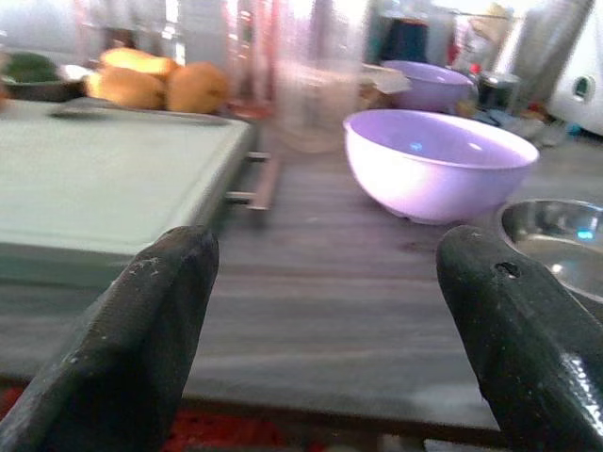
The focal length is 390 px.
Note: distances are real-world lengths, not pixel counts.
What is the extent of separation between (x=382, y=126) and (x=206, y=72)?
0.265 metres

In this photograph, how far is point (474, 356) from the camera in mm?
79

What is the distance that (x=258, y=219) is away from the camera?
0.277m

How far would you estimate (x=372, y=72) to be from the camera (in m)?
0.491

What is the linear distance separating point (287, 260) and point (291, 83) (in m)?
0.220

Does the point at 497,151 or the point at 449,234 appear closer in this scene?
the point at 449,234

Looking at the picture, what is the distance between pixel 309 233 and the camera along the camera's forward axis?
267 millimetres

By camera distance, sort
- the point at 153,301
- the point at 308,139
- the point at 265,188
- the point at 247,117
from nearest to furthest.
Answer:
the point at 153,301
the point at 265,188
the point at 308,139
the point at 247,117

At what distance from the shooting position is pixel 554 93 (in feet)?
2.084

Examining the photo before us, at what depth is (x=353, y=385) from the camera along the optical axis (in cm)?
16.5

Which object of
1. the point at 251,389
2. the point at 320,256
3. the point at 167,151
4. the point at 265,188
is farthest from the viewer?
the point at 167,151

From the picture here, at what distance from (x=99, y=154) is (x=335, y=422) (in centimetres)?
27.1

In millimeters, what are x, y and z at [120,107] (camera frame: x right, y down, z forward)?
(-210, -135, 433)

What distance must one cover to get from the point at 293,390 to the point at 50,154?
0.889 feet

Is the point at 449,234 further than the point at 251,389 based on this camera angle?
No

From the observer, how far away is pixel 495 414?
0.071 meters

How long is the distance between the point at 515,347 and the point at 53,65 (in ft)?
2.093

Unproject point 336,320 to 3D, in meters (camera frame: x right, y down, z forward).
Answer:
(0.016, 0.049, 0.197)

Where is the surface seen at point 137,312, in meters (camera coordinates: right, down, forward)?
(-0.027, 0.014, 0.061)

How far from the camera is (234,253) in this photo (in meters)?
0.239

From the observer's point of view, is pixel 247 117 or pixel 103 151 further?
pixel 247 117

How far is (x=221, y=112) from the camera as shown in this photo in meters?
0.505

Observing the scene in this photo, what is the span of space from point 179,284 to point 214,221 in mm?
179
